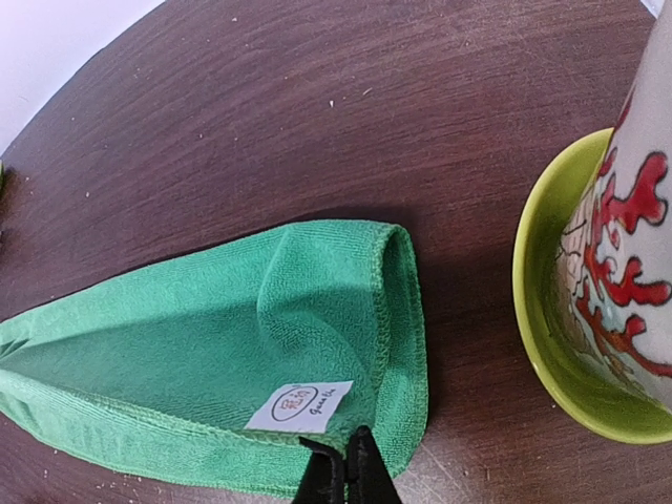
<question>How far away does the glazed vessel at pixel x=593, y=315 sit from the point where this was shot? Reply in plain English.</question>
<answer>The glazed vessel at pixel x=593, y=315 sits about 6.9 centimetres away.</answer>
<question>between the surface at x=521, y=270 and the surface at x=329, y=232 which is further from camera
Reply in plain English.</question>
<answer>The surface at x=329, y=232, by depth.</answer>
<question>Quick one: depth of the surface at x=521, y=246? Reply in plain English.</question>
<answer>The depth is 10.7 centimetres.</answer>
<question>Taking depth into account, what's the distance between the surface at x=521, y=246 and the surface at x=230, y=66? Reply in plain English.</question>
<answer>26.1 centimetres or so.</answer>
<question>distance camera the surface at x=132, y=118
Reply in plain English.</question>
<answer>About 29.5 centimetres.</answer>
